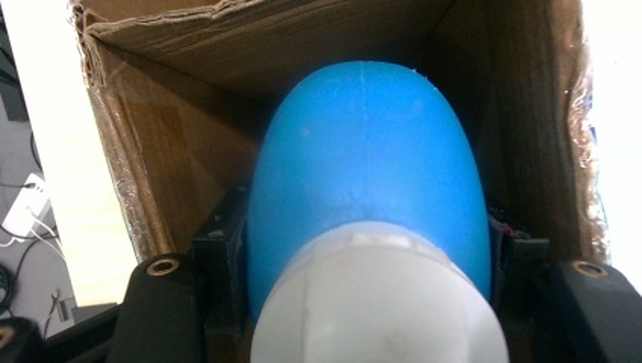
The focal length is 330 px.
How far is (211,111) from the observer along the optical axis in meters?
0.123

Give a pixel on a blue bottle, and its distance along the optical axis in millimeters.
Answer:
(367, 174), 70 millimeters

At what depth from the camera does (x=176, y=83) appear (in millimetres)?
101

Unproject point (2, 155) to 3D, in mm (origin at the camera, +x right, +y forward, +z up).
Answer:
(-988, 1012, 84)

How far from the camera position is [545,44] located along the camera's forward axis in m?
0.065

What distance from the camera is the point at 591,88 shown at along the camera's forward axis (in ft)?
0.205

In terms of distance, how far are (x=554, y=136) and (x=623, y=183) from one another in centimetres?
20.6

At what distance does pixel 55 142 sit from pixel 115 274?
12.4cm

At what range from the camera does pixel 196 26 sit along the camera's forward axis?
7.4 cm

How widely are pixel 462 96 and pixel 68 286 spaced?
52.58 inches

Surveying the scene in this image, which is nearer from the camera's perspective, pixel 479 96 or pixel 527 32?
pixel 527 32

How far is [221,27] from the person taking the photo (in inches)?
3.10

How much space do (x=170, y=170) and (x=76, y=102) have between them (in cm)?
25.0

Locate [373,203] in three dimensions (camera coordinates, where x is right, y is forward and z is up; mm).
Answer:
(11, 68, -4)

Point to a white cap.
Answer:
[379, 301]

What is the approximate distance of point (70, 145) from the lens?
277 mm

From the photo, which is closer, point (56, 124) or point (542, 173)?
point (542, 173)

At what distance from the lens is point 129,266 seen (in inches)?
11.08

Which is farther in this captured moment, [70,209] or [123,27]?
[70,209]
